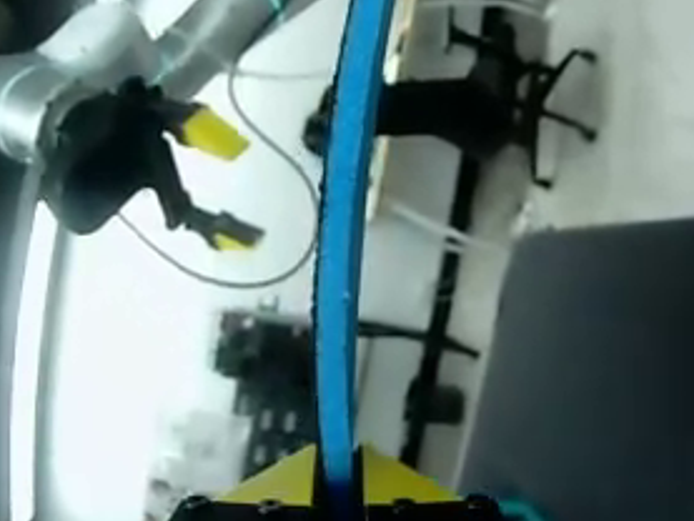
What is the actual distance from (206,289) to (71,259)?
928mm

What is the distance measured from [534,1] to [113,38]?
2.74 meters

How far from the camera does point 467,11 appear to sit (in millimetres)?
3086

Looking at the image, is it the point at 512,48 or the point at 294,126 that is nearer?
the point at 512,48

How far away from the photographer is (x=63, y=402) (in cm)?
306.5

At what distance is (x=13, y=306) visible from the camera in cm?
247.7

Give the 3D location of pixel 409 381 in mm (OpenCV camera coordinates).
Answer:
(393, 762, 3246)

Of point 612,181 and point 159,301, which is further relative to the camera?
point 159,301

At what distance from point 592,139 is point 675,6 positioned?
2.189 ft

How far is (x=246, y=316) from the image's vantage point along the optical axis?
2.70m

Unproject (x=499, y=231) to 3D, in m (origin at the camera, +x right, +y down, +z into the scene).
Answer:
(0.837, -0.155, 2.815)

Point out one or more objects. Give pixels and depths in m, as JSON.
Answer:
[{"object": "insole", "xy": [354, 139], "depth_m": 0.090}]

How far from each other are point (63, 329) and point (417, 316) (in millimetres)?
2275

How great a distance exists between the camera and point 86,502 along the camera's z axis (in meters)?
3.09

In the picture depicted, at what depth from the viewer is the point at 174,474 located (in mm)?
3094

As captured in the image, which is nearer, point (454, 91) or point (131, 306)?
point (454, 91)

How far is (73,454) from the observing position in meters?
3.08

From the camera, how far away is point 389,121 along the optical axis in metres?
2.08
